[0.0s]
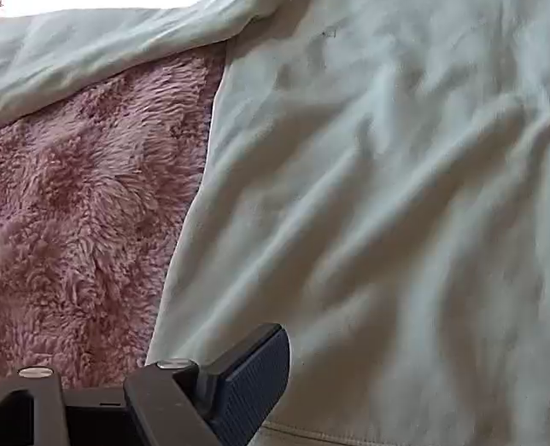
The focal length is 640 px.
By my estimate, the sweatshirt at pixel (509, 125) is 35 cm from the camera.
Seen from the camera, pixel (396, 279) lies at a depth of 32 cm.
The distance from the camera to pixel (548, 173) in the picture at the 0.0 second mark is 33 cm.
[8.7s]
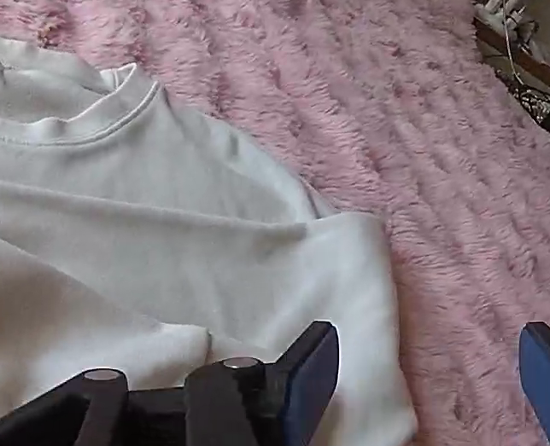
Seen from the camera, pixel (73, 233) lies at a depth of 28 cm.
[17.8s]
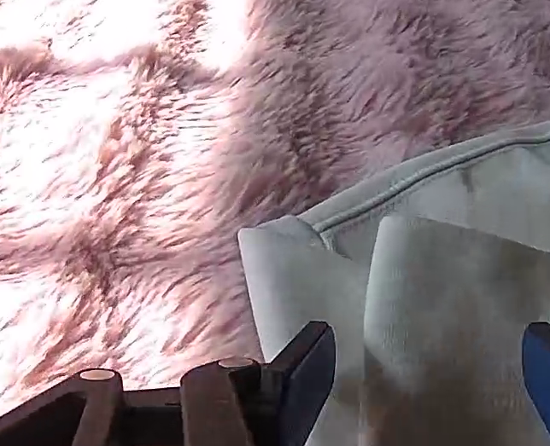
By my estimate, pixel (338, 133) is 27 cm from the camera.
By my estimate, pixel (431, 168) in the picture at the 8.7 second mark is 57 cm from the camera.
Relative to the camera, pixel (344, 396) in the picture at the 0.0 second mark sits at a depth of 29 cm.
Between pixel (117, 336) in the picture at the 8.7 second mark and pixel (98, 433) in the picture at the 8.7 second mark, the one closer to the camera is pixel (98, 433) in the picture at the 8.7 second mark.
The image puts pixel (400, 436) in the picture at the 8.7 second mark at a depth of 29 cm.
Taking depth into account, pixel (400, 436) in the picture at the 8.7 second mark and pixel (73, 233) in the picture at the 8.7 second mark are 18 cm apart.
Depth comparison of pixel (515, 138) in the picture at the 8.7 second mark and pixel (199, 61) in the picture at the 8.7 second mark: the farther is pixel (515, 138) in the picture at the 8.7 second mark.
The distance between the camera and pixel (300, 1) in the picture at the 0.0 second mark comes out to 43 cm.
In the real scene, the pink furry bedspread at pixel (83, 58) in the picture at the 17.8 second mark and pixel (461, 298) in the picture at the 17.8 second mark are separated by 23 cm, point to point.
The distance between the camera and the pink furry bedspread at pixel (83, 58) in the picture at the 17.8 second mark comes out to 31 cm.
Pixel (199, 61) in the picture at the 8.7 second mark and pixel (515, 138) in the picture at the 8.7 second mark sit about 54 cm from each other.
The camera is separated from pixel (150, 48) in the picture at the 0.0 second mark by 43 cm.
